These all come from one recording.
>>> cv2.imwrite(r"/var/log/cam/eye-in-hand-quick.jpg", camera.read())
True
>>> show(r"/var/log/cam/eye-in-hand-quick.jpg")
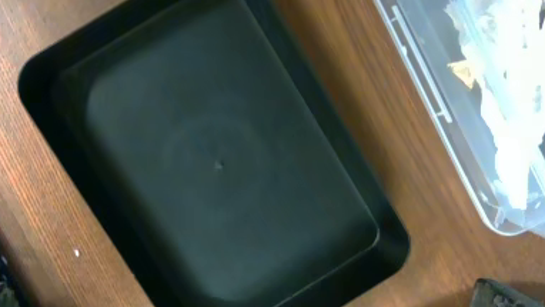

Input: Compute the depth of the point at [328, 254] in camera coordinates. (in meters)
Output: 0.385 m.
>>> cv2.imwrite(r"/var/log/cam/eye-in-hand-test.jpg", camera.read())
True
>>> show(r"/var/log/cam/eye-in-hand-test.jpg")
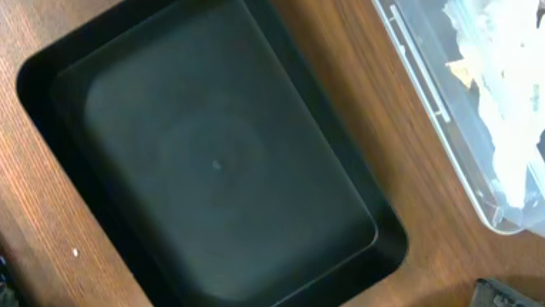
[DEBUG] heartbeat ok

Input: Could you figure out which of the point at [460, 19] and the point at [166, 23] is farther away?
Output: The point at [166, 23].
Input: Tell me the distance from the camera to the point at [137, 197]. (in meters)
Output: 0.360 m.
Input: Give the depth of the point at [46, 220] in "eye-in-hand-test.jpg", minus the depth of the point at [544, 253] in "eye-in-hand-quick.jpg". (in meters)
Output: -0.055 m.
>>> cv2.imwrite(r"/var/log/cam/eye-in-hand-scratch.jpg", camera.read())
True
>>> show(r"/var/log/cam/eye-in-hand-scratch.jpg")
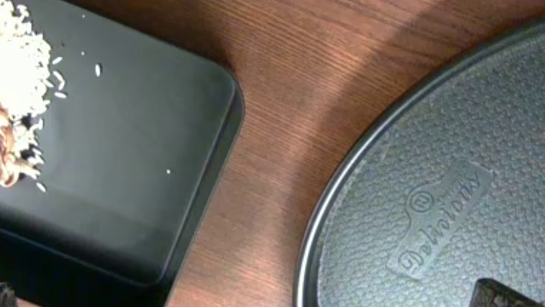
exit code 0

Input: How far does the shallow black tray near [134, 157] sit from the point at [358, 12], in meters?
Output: 0.158 m.
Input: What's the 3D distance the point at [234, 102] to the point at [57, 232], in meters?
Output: 0.154 m.
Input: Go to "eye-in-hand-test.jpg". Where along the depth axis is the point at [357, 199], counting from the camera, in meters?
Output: 0.383 m.
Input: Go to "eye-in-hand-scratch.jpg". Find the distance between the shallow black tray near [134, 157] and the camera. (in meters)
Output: 0.286 m.
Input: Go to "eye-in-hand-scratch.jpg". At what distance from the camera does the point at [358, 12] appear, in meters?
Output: 0.251 m.
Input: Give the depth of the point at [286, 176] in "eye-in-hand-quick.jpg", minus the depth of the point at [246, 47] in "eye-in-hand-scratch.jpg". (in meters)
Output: 0.115 m.
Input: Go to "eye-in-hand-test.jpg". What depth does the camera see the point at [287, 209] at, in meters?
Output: 0.376 m.
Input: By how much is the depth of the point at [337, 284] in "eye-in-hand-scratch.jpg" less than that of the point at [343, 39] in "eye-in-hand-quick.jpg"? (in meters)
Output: 0.066 m.
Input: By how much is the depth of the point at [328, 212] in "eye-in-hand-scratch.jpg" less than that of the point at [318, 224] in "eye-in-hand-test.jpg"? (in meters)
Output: 0.100 m.
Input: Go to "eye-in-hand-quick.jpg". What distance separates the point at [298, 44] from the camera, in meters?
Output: 0.344 m.
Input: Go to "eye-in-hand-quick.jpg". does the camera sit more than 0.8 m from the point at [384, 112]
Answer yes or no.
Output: No.
